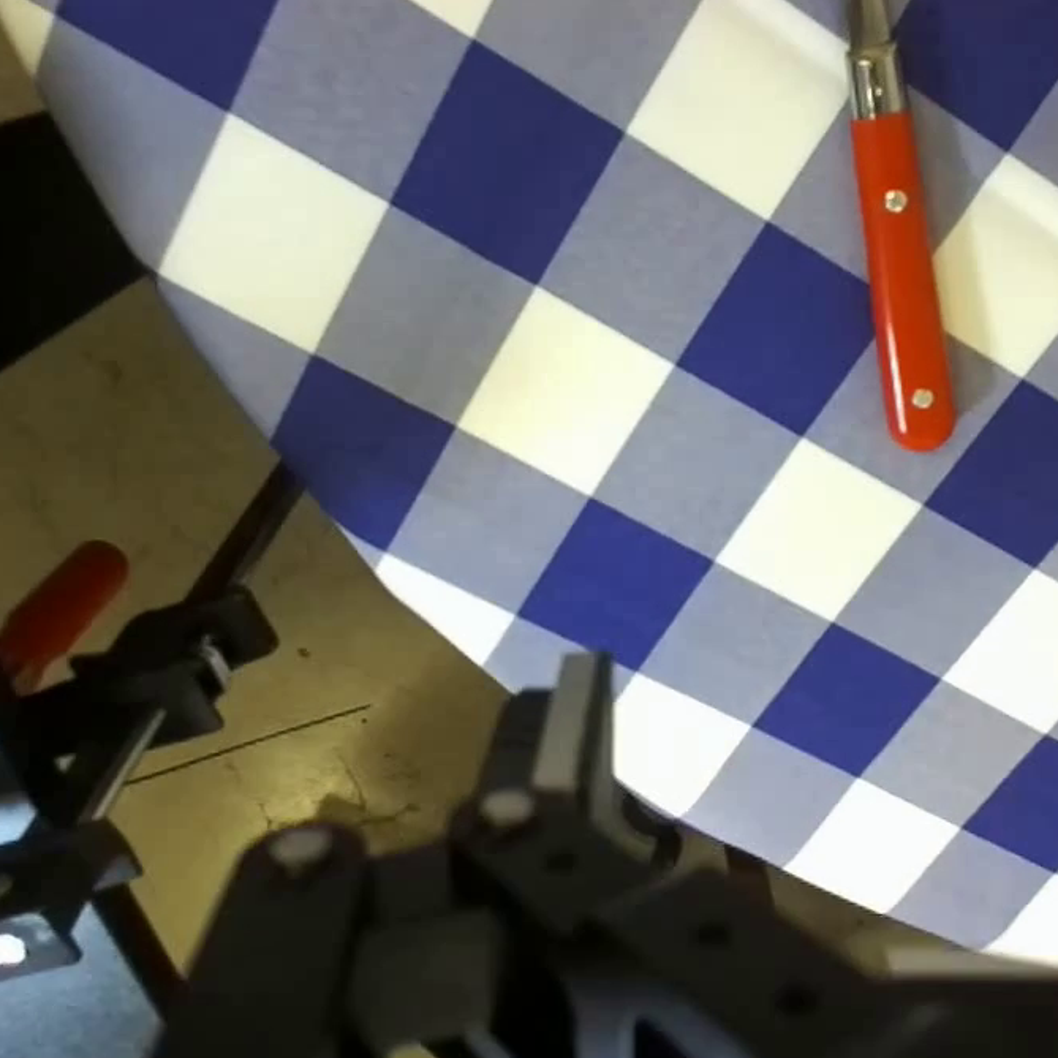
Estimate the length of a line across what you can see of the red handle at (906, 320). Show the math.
Real size ≈ 8.7 cm
Endpoints: (875, 117), (926, 449)
Apparent size = √((926 - 875)² + (449 - 117)²) = 336 px
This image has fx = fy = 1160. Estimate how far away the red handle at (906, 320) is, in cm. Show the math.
Depth = focal length · real size / apparent size = 1160 · 8.7 / 336 = 30.0 cm
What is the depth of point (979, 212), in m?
0.296
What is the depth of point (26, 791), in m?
0.286
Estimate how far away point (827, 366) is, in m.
0.314
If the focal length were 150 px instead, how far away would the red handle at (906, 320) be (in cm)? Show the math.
Depth = focal length · real size / apparent size = 150 · 8.7 / 336 = 3.9 cm
